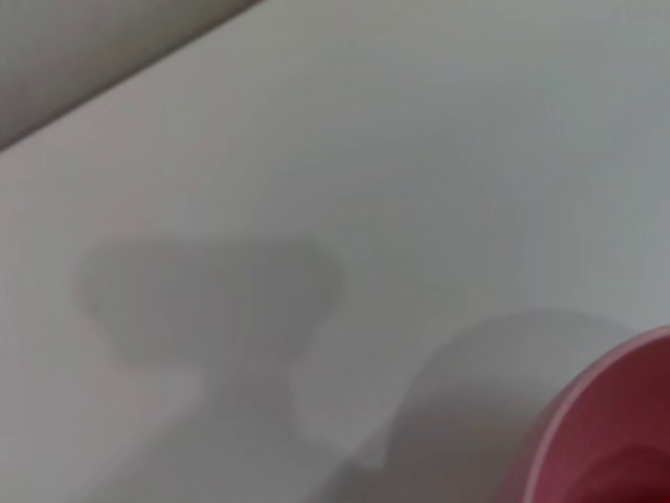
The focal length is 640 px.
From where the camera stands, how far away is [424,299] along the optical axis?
10.43 inches

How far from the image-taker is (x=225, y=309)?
0.850ft

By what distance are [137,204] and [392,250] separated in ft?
0.368

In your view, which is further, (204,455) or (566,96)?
(566,96)

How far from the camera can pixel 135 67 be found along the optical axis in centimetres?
32.1

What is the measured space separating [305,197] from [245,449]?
0.110 meters

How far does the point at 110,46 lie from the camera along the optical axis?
0.301m

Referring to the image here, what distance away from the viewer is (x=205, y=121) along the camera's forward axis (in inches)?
11.79

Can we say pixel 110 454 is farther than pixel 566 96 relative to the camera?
No

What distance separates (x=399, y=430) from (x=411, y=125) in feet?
0.467

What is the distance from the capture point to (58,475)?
0.752 feet

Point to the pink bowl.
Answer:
(607, 419)

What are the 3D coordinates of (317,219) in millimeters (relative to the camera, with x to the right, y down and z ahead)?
(-5, -15, 279)

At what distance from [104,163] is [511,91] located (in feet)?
0.643

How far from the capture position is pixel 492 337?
259 mm

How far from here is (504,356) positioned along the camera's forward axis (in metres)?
0.256

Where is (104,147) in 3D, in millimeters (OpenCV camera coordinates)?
(-101, -49, 291)
